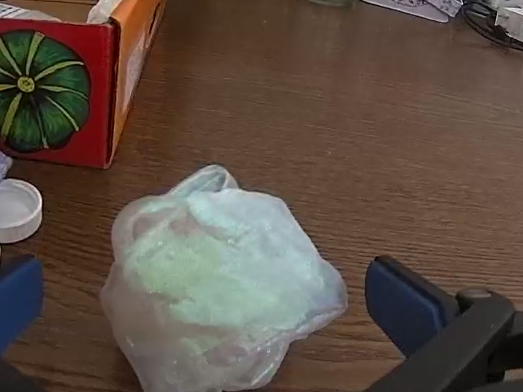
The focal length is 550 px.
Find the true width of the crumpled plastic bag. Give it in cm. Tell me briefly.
Around 6.2 centimetres across.
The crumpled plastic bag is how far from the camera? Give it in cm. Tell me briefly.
The depth is 13.5 centimetres.
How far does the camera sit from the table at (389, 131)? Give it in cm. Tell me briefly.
31.7 centimetres, roughly.
